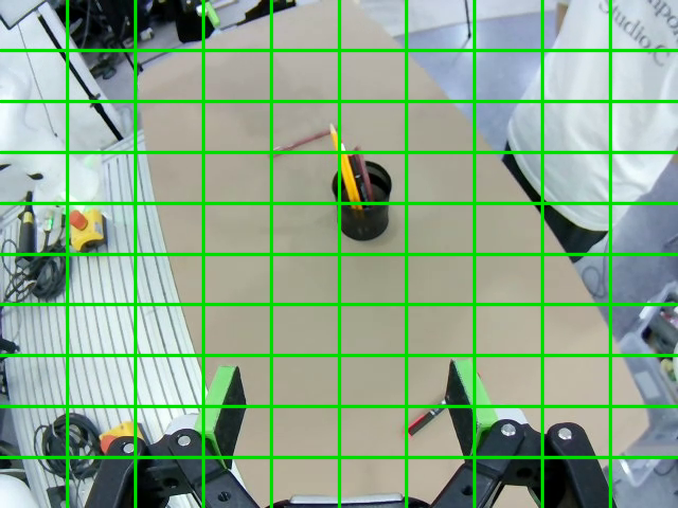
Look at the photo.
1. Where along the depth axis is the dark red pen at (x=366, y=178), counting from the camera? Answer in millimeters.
Roughly 540 mm from the viewpoint.
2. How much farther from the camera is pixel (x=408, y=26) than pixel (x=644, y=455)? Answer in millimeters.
Just about 1186 mm.
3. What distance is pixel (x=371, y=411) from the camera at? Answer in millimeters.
Estimated at 501 mm.
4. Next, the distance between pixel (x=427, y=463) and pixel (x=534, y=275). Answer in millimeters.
Somewhere around 327 mm.
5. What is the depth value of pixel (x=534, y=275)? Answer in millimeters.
Roughly 555 mm from the viewpoint.
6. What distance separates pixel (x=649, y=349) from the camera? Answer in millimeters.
It's 1169 mm away.
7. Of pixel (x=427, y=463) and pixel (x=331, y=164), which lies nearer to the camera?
Pixel (x=427, y=463) is closer to the camera.
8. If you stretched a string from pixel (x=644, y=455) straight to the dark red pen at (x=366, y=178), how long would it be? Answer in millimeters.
The distance is about 1583 mm.
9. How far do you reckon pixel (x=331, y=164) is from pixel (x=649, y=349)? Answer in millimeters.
roughly 1475 mm
